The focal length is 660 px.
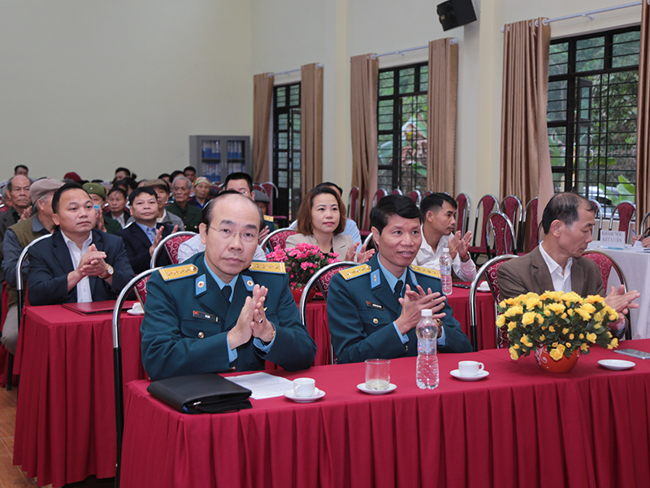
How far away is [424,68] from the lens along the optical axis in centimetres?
966

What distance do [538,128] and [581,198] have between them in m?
5.36

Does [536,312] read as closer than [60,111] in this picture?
Yes

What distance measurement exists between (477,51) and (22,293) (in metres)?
6.65

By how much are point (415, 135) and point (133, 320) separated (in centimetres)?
753

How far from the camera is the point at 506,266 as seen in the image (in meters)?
2.88

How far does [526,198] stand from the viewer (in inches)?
313

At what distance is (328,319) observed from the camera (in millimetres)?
2521

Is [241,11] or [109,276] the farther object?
[241,11]

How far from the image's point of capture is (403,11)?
9695 mm

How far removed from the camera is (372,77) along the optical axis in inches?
400

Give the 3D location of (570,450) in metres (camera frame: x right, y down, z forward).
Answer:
(0.75, 0.63, 2.00)

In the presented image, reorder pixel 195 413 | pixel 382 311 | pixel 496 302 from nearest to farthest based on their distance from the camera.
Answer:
pixel 195 413
pixel 382 311
pixel 496 302

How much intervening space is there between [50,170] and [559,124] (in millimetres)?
8371

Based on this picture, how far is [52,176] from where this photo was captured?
37.8 ft

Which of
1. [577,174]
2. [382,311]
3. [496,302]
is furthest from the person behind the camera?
[577,174]

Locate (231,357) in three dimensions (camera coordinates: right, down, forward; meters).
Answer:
(-0.29, 0.35, 2.03)

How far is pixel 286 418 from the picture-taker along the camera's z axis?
1725 millimetres

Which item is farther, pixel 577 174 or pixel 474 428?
pixel 577 174

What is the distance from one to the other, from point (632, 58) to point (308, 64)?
5764 millimetres

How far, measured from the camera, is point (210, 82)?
1306 cm

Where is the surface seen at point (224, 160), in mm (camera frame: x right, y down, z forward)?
(-1997, -1658, 13094)

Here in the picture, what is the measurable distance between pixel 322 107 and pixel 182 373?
9672 millimetres
